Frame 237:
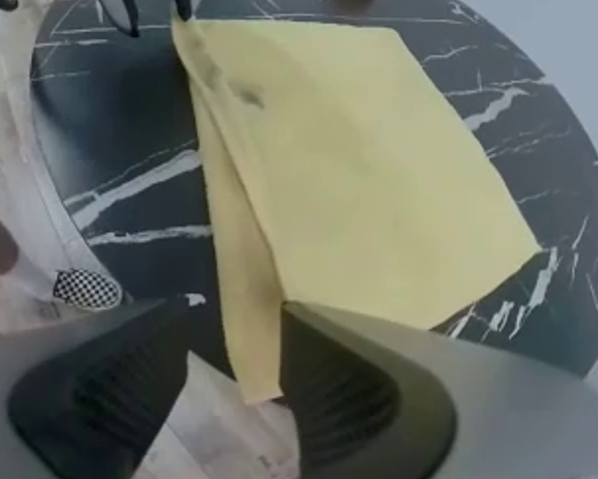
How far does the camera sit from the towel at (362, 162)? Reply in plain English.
Close to 7.7 inches.
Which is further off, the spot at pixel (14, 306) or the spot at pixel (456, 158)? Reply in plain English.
My answer is the spot at pixel (14, 306).
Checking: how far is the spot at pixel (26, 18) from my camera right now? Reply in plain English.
About 34.0 inches from the camera.
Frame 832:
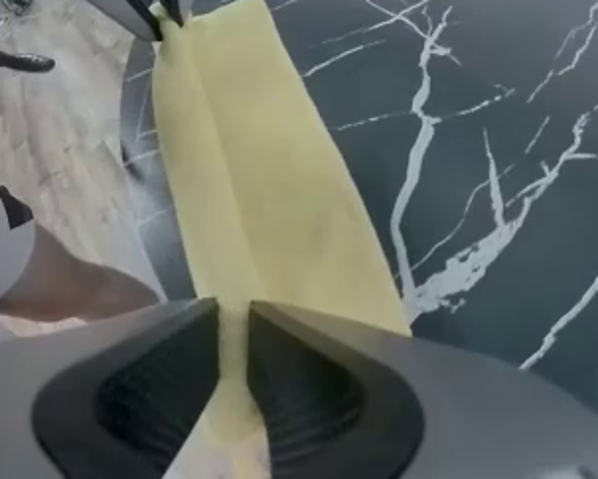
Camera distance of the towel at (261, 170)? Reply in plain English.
Estimated at 5.7 inches.
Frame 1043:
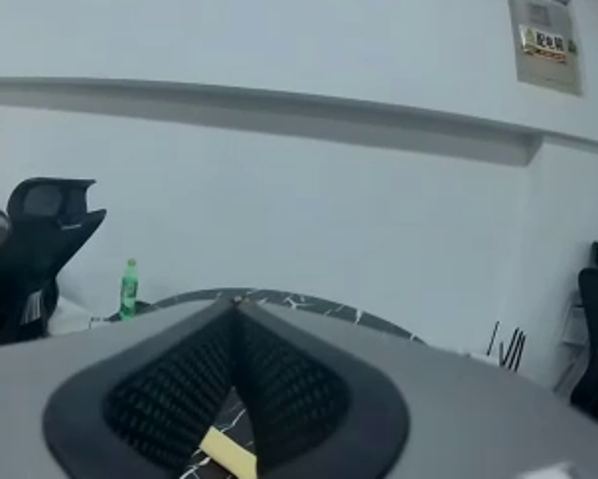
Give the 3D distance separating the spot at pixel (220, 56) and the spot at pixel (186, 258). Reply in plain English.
Around 36.4 inches, point to point.
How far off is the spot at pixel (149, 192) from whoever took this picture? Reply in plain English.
The camera is 50.1 inches from the spot at pixel (149, 192).
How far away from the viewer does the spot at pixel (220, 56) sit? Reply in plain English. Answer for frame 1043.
Close to 40.2 inches.
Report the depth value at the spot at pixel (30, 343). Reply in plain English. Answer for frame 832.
That's 2.3 inches.
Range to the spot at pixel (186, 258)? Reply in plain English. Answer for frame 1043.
The spot at pixel (186, 258) sits about 52.4 inches away.
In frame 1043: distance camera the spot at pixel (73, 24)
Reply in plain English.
It's roughly 37.6 inches from the lens.
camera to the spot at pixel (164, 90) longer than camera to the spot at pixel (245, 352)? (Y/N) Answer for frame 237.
Y
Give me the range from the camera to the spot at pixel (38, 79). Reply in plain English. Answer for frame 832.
Depth: 50.6 inches.
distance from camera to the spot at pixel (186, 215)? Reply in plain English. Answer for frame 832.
The depth is 5.4 inches.
